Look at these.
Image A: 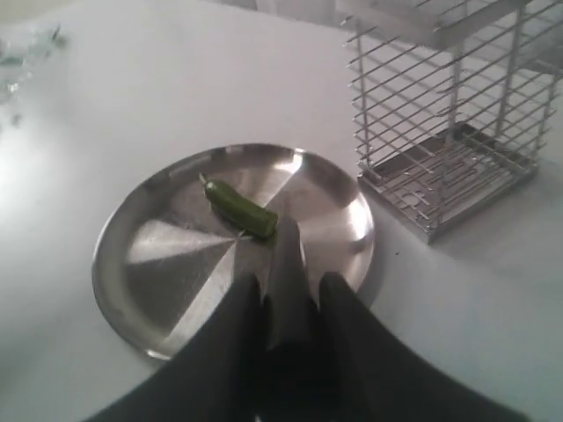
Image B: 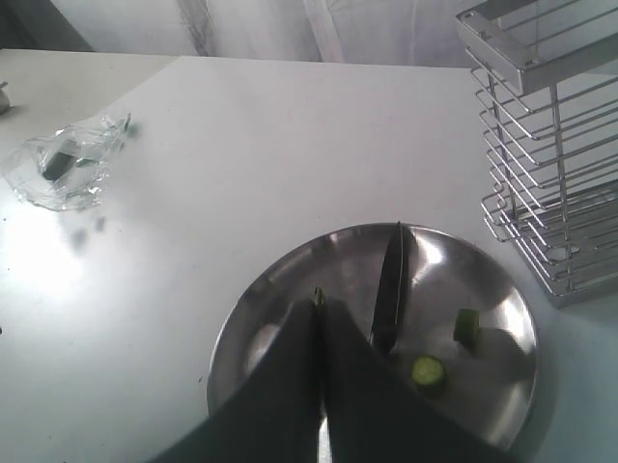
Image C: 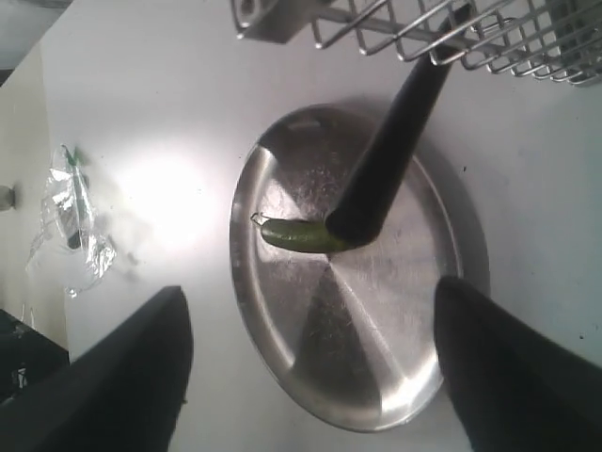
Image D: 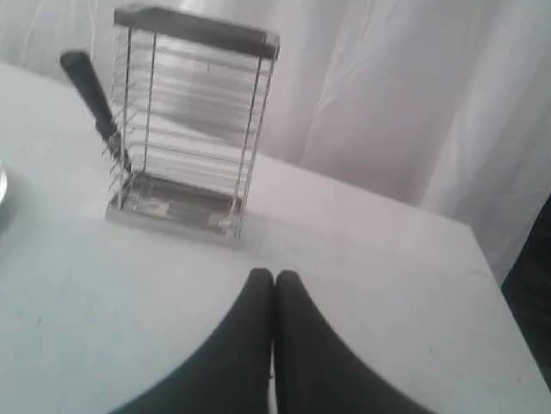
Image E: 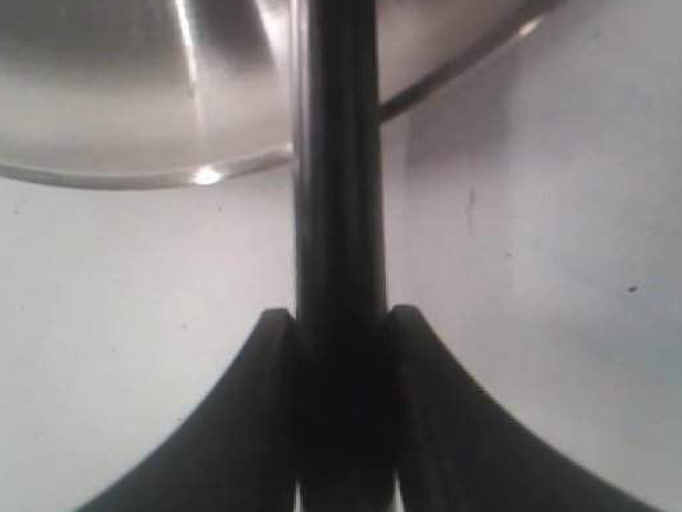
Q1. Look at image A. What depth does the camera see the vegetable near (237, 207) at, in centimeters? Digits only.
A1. 43.3

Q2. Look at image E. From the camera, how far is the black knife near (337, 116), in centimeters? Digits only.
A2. 9.5

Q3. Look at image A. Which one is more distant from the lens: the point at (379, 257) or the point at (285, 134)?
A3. point at (285, 134)

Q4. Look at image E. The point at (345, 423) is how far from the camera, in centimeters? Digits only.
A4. 9.7

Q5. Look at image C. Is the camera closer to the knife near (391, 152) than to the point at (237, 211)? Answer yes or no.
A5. yes

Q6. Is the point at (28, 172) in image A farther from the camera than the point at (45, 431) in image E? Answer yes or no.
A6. yes

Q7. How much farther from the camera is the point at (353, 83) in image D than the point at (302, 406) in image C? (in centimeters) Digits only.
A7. 32.3

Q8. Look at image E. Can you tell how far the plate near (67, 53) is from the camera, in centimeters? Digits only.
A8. 14.0

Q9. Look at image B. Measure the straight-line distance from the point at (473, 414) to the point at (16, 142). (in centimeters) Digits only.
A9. 109.3

